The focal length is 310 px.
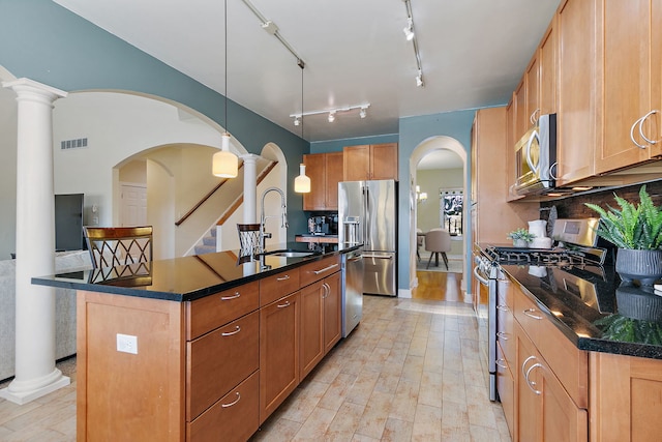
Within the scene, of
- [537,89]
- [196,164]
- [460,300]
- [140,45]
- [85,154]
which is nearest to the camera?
[537,89]

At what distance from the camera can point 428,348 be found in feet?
9.70

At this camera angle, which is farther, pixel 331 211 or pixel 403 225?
pixel 331 211

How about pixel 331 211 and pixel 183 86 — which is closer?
pixel 183 86

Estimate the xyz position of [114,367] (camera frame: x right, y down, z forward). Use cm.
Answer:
(-93, 63, 135)

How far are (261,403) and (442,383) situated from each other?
139cm

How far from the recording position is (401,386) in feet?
7.49

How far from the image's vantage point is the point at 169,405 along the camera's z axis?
123 cm

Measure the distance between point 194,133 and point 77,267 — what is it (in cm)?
301

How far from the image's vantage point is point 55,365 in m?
2.35

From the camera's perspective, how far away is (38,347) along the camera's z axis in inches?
85.4

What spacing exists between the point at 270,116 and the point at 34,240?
130 inches

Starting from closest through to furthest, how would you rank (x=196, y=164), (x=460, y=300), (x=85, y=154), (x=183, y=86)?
(x=183, y=86), (x=460, y=300), (x=85, y=154), (x=196, y=164)

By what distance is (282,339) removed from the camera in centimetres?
191

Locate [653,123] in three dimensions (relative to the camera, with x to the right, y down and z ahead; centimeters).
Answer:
(106, -32, 103)

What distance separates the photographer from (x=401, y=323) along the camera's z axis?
12.0 feet

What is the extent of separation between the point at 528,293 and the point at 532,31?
2.41 m

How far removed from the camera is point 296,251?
9.15ft

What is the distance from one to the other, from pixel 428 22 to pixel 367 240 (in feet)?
10.2

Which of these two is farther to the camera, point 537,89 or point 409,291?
point 409,291

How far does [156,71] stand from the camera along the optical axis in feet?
9.91

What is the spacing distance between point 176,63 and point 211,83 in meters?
0.47

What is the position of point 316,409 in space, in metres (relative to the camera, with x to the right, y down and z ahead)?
(-0.10, 1.20, 2.00)
